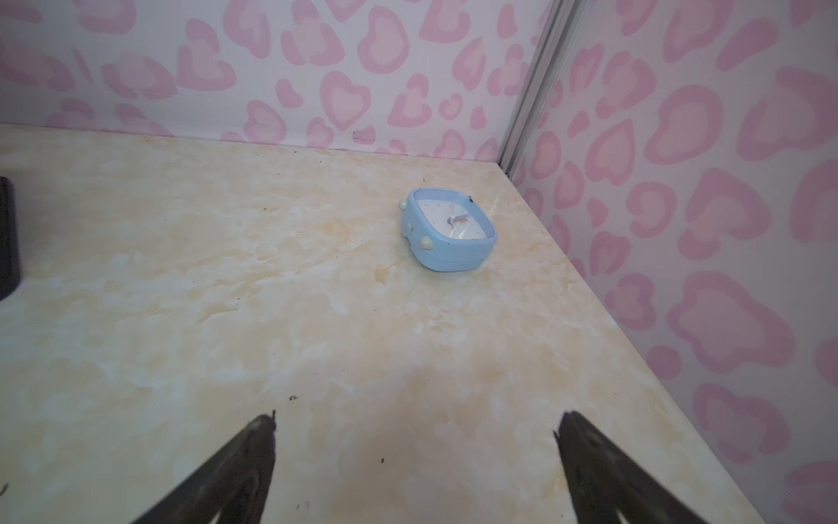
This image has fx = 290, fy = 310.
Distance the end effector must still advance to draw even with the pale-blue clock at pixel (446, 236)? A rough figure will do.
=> 19 centimeters
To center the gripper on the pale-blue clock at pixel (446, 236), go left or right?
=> right
